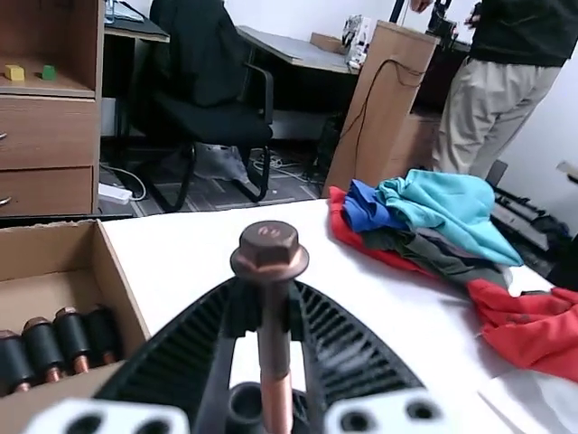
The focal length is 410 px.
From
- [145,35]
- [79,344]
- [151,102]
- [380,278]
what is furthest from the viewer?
[151,102]

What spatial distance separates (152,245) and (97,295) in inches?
3.52

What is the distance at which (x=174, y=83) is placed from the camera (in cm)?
179.7

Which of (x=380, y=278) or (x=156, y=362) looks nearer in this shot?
(x=156, y=362)

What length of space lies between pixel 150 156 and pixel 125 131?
0.737ft

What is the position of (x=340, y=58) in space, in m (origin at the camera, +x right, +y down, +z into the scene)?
(0.282, -0.882, 2.280)

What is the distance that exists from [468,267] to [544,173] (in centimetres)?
232.4

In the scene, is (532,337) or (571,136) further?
(571,136)

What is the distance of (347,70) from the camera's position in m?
2.09

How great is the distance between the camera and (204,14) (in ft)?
5.70

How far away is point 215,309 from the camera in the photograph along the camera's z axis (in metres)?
0.11

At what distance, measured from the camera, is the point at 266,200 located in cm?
214.7

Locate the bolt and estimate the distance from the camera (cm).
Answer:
(270, 262), 11.5 cm

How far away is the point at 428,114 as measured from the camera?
2008 mm

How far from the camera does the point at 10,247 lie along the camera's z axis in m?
0.33

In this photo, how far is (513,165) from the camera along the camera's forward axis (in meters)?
2.53

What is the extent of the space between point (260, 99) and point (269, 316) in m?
2.08

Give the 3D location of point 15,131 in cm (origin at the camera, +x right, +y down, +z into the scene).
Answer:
(-66.2, -20.6, 98.9)
